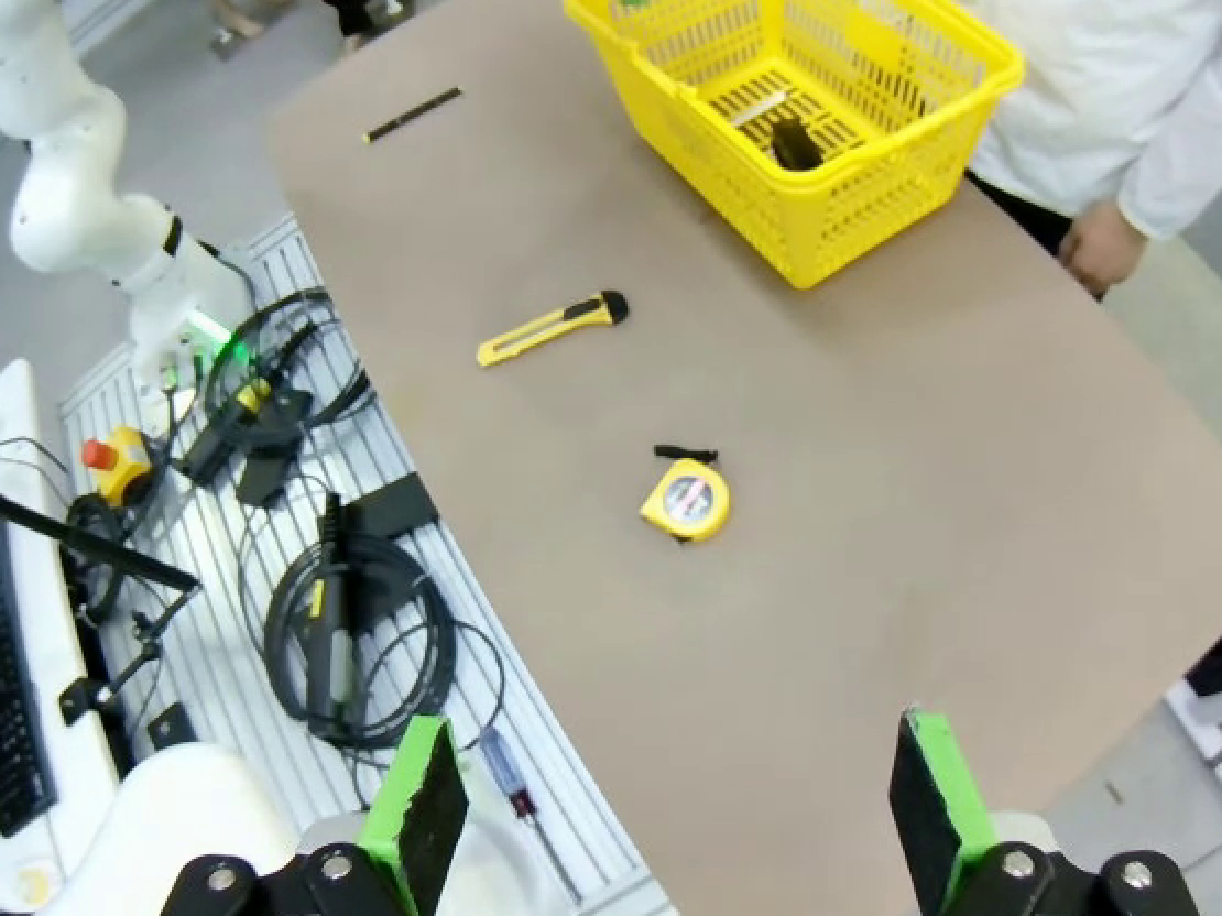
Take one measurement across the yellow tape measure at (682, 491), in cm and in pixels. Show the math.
Physical span ≈ 5.9 cm
Edges: (656, 485), (729, 504)
Span in the image = √((729 − 656)² + (504 − 485)²) = 75 px
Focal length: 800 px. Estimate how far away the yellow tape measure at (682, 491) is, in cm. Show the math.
Distance from the camera = focal length × physical span ÷ span in the image = 800 × 5.9 ÷ 75 = 62.9 cm
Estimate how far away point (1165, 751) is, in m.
1.324
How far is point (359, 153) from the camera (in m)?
0.859
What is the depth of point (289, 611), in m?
0.802
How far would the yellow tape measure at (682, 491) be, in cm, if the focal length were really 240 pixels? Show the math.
Distance from the camera = focal length × physical span ÷ span in the image = 240 × 5.9 ÷ 75 = 18.9 cm
